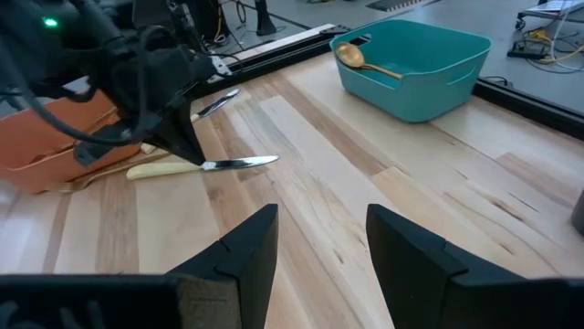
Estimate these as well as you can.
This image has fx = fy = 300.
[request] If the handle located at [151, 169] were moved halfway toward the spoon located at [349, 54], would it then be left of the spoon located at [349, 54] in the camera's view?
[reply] Yes.
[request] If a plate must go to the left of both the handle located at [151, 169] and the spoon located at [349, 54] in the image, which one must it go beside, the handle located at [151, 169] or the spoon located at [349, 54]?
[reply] The handle.
